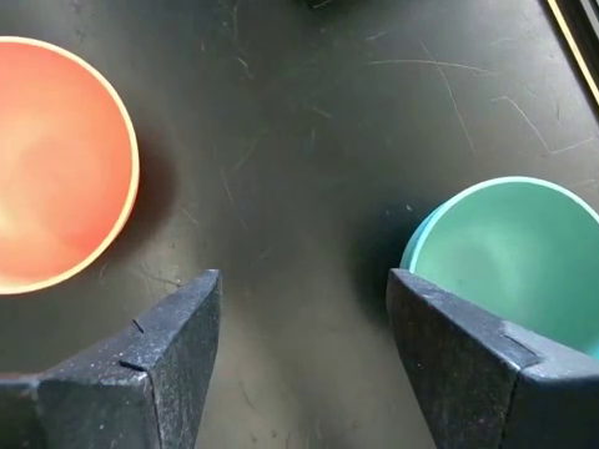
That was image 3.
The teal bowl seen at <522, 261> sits 27.5 cm from the gripper's fingertips.
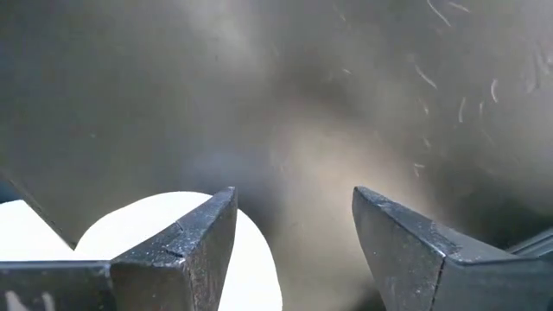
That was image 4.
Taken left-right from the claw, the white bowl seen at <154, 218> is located 10.2 cm left.
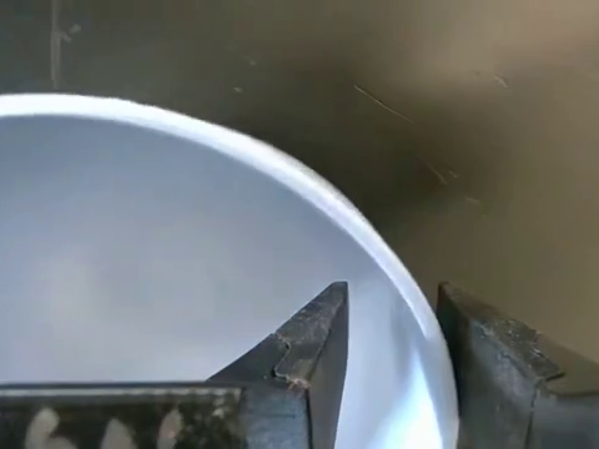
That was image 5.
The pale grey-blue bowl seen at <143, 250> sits 8.2 cm from the gripper's fingertips.
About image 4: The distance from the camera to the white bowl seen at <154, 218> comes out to 21.1 cm.
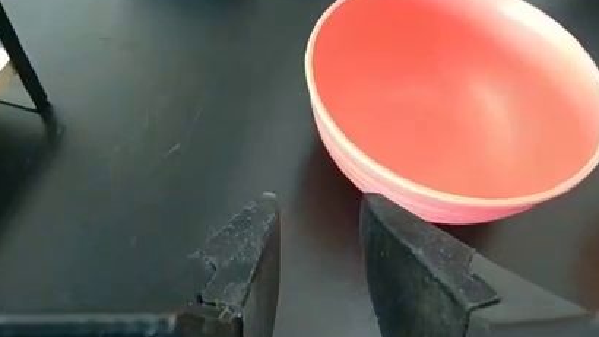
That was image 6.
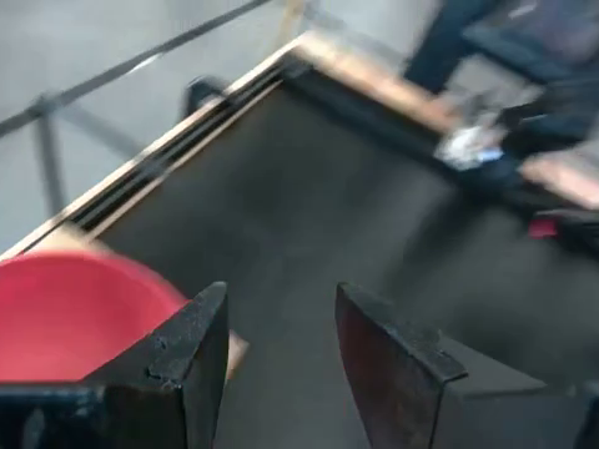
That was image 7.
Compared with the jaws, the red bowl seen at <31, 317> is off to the left.
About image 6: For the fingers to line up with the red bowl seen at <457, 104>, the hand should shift 10.5 cm right.
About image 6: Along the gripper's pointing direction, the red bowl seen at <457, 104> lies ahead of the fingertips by 19.7 cm.
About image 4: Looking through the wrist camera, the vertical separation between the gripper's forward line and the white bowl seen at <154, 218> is 6.2 cm down.
